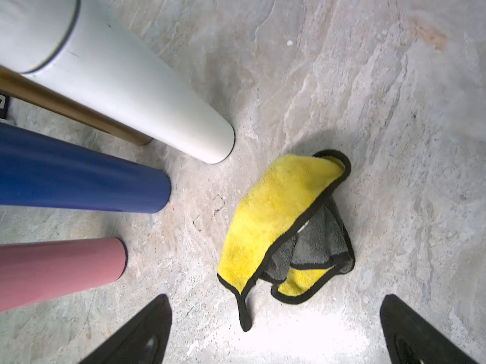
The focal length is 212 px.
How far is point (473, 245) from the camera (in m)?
0.212
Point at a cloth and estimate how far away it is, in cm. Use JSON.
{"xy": [269, 210], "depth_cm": 21.6}
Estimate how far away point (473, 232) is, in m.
0.213
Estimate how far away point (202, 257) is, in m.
0.294
